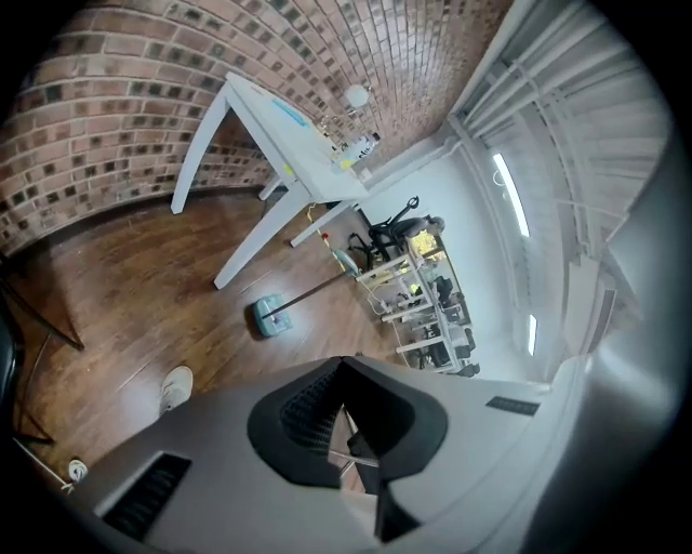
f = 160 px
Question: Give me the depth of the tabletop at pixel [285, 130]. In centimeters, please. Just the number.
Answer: 39.1

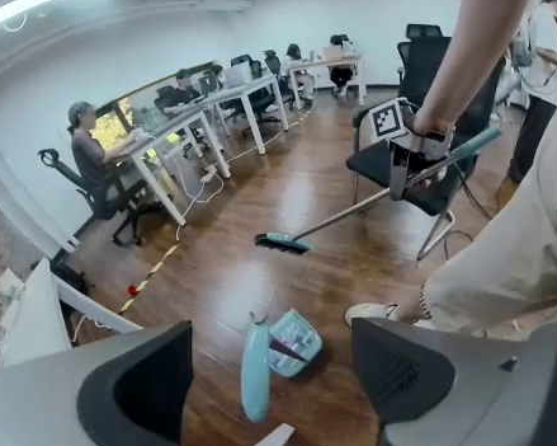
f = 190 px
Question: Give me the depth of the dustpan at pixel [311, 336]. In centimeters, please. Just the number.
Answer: 72.2

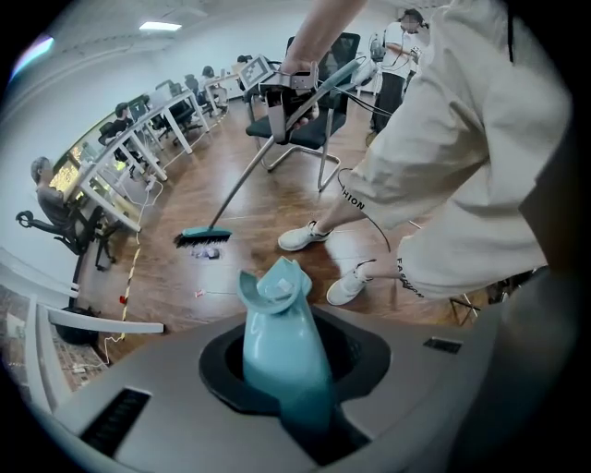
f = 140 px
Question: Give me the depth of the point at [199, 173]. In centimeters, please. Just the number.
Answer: 124.8

